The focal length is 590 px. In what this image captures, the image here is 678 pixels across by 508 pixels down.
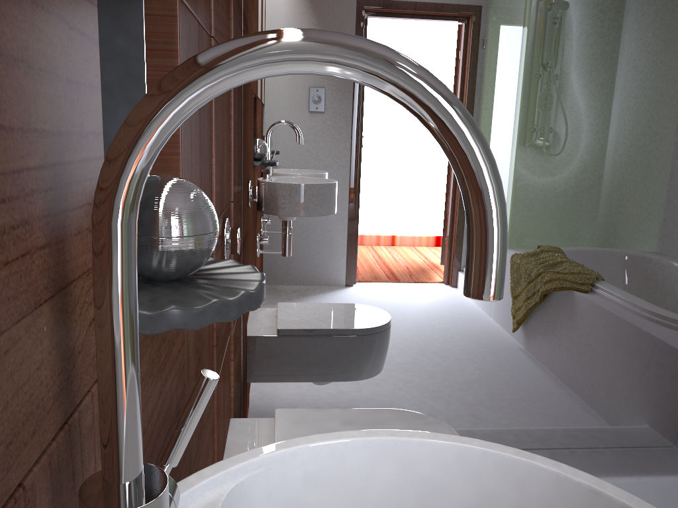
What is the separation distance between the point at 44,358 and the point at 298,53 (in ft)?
0.67

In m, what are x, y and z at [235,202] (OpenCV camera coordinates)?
(-0.25, -0.12, 1.42)

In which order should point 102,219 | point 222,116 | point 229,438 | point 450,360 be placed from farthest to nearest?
point 450,360
point 229,438
point 222,116
point 102,219

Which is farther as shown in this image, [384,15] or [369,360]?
[369,360]

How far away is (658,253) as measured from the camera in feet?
5.94

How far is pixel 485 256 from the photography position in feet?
0.88

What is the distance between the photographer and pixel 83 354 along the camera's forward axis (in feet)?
1.20

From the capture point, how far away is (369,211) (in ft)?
5.57

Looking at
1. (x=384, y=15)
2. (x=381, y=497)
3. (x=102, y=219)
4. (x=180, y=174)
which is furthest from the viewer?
(x=384, y=15)

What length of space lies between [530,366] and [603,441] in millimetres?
386

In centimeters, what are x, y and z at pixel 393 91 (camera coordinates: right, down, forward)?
(2, -7, 25)

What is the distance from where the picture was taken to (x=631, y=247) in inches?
70.8

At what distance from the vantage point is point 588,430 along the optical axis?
1.92 m

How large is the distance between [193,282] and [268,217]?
1.12 metres

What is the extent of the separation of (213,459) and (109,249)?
3.20ft

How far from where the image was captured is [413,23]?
160 cm

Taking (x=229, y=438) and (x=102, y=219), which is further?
(x=229, y=438)

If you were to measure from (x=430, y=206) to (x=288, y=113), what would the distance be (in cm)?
48

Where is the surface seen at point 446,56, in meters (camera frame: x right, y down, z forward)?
(0.30, -0.55, 1.63)

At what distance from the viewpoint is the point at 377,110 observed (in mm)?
1639

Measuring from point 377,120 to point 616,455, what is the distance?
4.35ft

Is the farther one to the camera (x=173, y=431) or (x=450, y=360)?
(x=450, y=360)

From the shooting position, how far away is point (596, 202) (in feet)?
5.76
